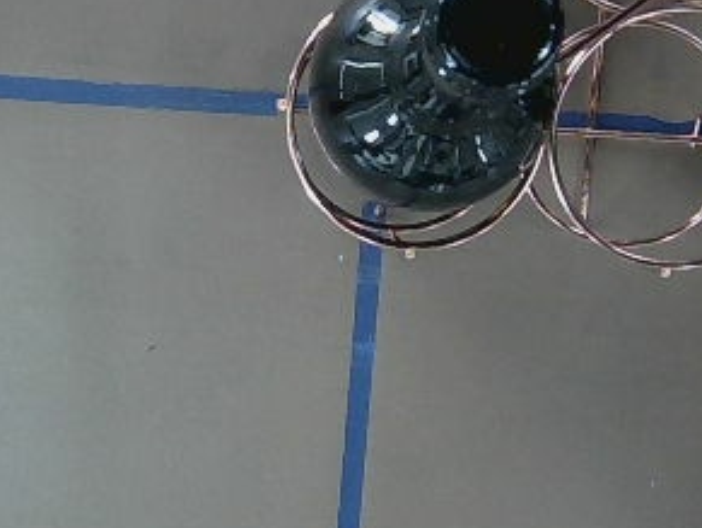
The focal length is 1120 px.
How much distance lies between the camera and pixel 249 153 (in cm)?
47.6

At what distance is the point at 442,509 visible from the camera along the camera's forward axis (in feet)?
1.649

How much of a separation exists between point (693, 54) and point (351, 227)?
0.613ft

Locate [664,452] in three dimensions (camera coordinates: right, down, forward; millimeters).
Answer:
(139, 84, 503)

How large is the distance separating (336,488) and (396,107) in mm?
249

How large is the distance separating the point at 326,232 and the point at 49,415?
0.147m

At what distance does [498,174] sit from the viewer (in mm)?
318

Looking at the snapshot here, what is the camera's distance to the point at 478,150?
1.010 feet

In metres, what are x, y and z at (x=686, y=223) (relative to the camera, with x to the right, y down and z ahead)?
(0.145, -0.018, 0.487)

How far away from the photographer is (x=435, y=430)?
1.632 ft

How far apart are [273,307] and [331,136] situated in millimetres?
176

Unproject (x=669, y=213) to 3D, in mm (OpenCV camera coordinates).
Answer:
(137, -22, 487)

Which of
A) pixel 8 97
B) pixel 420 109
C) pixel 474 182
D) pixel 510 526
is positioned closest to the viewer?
pixel 420 109

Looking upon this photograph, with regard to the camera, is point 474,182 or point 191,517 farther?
point 191,517

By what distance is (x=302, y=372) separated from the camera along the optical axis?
0.491 meters

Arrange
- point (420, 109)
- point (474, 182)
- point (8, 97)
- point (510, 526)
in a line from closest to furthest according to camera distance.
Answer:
point (420, 109) < point (474, 182) < point (8, 97) < point (510, 526)

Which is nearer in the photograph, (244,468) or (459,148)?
(459,148)

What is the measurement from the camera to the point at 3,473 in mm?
492

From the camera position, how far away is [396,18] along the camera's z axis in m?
0.296

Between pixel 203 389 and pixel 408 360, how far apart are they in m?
0.091

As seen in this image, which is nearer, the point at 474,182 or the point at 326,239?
the point at 474,182

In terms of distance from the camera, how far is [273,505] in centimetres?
49.9

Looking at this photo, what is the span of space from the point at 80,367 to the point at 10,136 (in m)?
0.105
